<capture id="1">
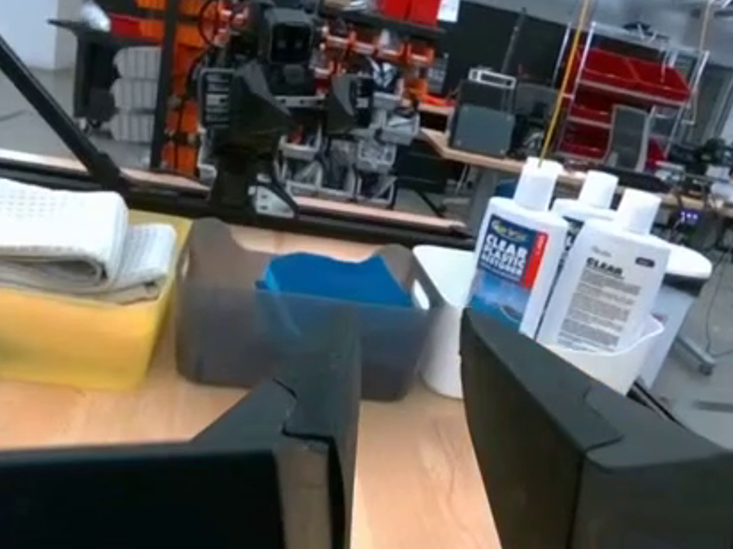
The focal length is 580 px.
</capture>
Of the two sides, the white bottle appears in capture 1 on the right.
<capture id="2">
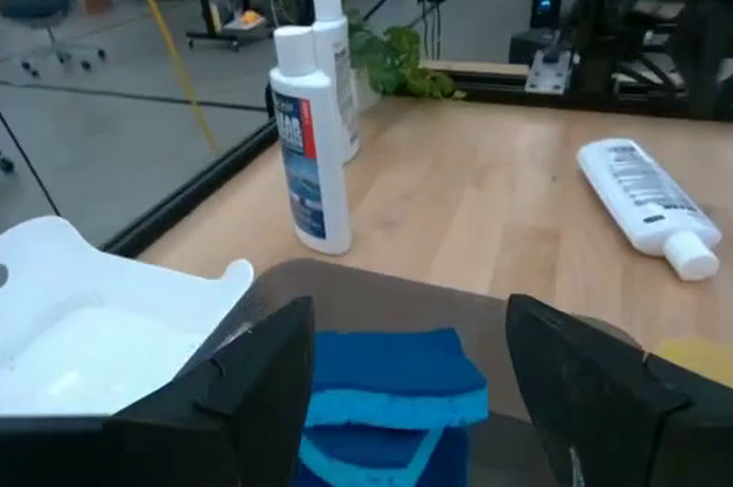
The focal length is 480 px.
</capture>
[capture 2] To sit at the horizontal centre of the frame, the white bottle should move left.
